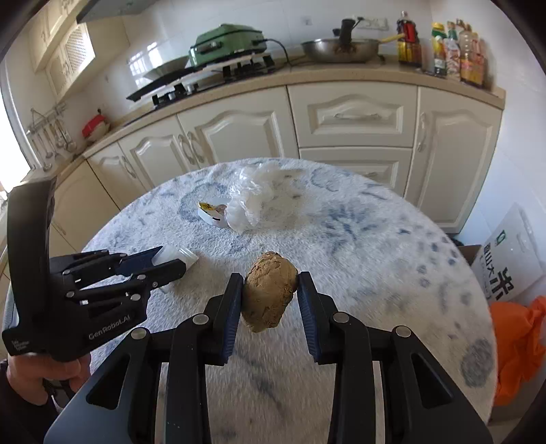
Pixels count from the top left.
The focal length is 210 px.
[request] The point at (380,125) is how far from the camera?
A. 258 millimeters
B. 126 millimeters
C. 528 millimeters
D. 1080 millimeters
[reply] C
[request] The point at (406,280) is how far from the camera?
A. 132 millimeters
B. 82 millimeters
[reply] A
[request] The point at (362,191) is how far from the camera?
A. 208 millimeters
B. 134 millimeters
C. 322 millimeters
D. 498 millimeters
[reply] A
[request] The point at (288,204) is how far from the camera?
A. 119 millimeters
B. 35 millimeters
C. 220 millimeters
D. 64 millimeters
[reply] C
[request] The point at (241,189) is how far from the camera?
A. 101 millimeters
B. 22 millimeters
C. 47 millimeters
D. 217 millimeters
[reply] D
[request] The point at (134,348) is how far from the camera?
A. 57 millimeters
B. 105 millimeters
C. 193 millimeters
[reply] A
